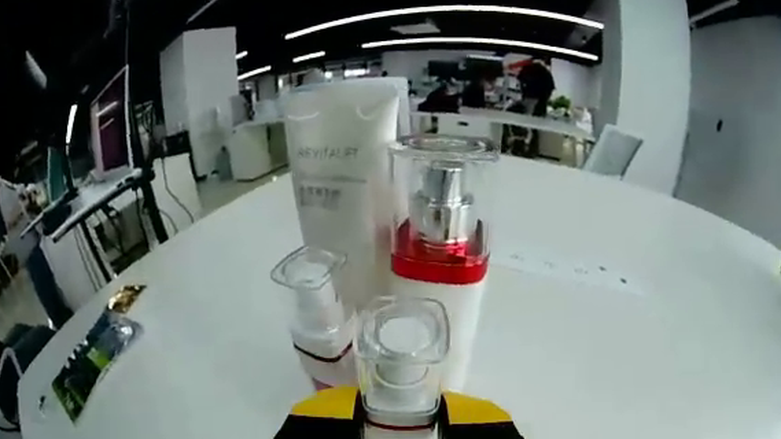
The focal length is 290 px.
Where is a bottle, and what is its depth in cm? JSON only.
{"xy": [439, 172], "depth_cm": 9.7}
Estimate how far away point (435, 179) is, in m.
0.099
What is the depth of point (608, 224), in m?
0.408
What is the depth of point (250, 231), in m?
0.415
